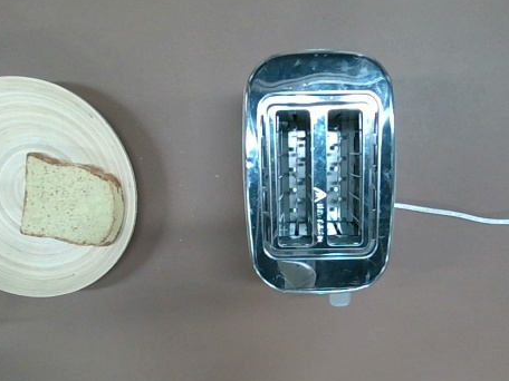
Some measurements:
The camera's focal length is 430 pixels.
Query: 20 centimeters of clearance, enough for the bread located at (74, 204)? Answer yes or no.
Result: Yes.
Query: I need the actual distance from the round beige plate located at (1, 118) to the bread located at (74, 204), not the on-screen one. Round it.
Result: 15 centimeters.
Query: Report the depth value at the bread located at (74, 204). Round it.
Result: 60 centimeters.
